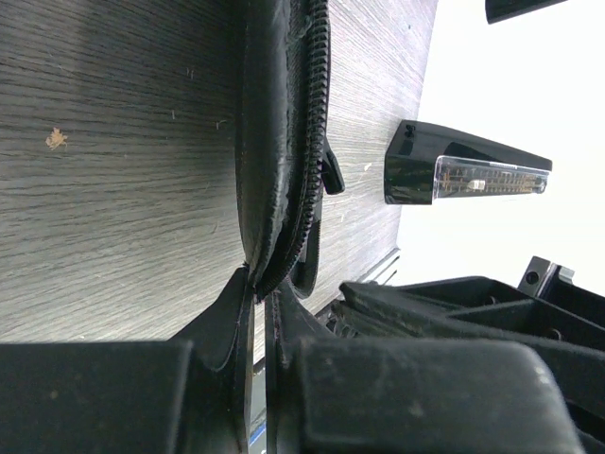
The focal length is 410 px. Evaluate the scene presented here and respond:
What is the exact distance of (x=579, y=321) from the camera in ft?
0.518

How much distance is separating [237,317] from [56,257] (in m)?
0.086

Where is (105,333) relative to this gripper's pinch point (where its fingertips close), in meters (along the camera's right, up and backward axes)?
(-0.067, -0.027, -0.018)

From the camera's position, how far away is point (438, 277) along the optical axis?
0.784 m

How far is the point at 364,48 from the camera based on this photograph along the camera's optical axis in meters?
0.411

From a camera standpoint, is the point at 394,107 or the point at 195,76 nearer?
the point at 195,76

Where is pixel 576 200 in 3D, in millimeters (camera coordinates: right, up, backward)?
(431, 43, -685)

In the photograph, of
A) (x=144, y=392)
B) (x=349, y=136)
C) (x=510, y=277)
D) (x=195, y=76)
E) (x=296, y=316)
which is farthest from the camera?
(x=510, y=277)

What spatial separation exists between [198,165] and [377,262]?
1.632 feet

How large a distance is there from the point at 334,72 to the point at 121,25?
0.228 meters

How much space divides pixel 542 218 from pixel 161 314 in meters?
0.690

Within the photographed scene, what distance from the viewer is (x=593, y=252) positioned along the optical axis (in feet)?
2.245

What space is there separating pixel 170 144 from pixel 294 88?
10.3 centimetres

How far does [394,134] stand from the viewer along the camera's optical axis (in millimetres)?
601

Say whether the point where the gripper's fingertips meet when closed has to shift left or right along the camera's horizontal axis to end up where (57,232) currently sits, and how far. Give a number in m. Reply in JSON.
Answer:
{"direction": "left", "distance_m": 0.070}

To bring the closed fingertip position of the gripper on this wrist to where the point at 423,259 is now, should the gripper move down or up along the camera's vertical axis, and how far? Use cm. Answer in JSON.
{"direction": "down", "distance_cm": 4.3}

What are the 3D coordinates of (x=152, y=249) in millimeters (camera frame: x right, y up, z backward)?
(-70, -10, -185)

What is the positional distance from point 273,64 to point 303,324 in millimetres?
62

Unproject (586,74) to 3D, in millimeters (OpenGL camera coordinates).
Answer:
(432, 234, -663)

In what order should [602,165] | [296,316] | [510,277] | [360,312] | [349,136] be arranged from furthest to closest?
[510,277]
[602,165]
[349,136]
[360,312]
[296,316]

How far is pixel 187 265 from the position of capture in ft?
0.694

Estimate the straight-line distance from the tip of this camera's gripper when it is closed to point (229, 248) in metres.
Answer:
0.103

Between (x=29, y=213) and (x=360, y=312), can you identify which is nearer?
(x=29, y=213)

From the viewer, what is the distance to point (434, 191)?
582 mm

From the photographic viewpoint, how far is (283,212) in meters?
0.106

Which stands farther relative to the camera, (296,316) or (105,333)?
(105,333)

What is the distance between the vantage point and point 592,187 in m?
0.675
